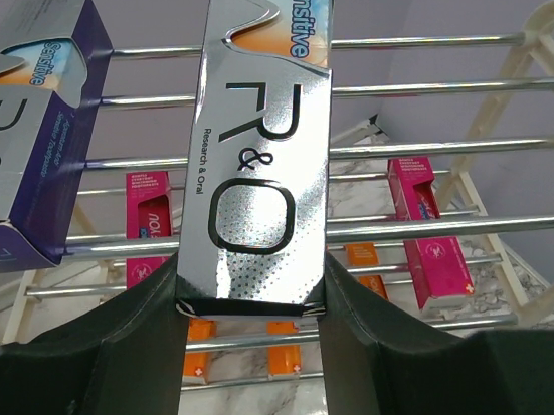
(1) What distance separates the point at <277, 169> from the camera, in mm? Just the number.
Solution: 132
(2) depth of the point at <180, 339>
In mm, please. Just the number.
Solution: 109
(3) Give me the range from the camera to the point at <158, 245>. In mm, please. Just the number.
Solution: 196
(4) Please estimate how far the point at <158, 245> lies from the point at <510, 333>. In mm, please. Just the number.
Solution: 181
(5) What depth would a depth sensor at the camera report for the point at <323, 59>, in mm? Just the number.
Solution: 148
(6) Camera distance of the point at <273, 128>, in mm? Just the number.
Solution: 138
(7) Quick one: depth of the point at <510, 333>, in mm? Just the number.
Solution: 33
